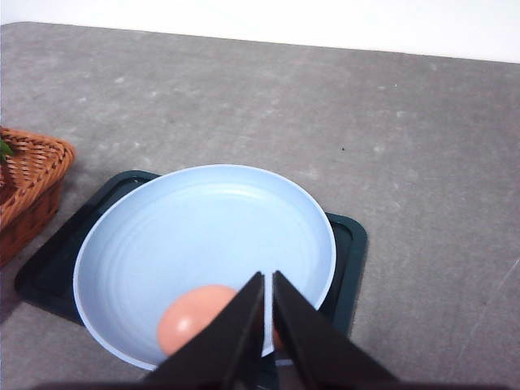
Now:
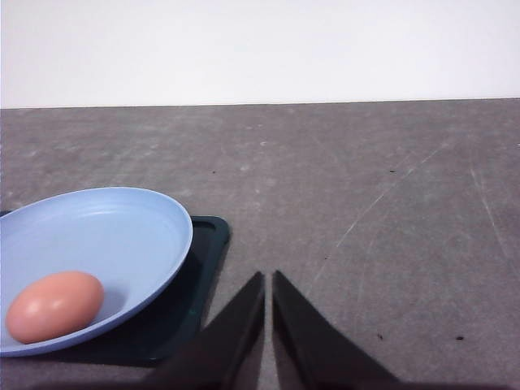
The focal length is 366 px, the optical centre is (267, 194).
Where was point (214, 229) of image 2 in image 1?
[350, 236]
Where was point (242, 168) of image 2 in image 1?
[376, 148]
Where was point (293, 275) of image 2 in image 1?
[445, 320]
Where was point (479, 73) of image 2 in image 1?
out of view
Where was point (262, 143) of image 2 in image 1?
[398, 113]
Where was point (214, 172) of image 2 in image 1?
[343, 149]
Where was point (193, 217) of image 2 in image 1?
[326, 214]
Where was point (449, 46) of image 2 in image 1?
out of view
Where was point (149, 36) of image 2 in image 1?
out of view
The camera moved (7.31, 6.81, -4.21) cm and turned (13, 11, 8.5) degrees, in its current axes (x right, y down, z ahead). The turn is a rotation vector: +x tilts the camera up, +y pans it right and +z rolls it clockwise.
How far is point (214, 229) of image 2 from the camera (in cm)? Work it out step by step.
Same point in image 1: (350, 236)
Lens distortion: small
Without the rotation = (350, 236) rotated by (-13, -11, -8.5) degrees = (292, 313)
Shift in y = 313 − 229 = 84 px
Pixels from centre = 313 − 194 = 119 px
Depth = (focal length × move down − pixels from centre × move ahead) / shift = (366 × 6.81 − 119 × (-4.21)) / 84 = (2492.46 − (-500.99)) / 84 = 2993.45 / 84 = 35.6 cm
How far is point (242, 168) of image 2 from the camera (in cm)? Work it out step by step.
Same point in image 1: (376, 148)
Lens distortion: small
Without the rotation = (376, 148) rotated by (-13, -11, -8.5) degrees = (301, 222)
Shift in x = 301 − 242 = 59 px
Pixels from centre = 301 − 267 = 34 px
Depth = (focal length × move right − pixels from centre × move ahead) / shift = (366 × 7.31 − 34 × (-4.21)) / 59 = (2675.46 − (-143.14)) / 59 = 2818.6 / 59 = 47.8 cm
